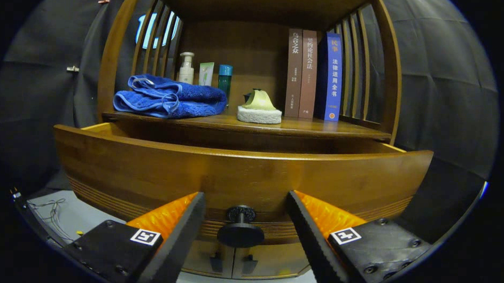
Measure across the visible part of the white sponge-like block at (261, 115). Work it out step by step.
Real size ≈ 7.2 cm
Opposite edges: (237, 113), (280, 118)
Apparent size = √((280 − 237)² + (118 − 113)²) = 43 px
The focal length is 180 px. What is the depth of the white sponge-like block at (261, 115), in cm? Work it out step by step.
Distance from the camera = focal length × real size / apparent size = 180 × 7.2 / 43 = 30.1 cm
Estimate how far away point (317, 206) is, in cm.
10.7
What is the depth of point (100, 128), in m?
0.210
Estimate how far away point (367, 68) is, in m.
0.312
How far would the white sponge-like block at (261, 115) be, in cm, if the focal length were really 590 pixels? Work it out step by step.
Distance from the camera = focal length × real size / apparent size = 590 × 7.2 / 43 = 98.8 cm
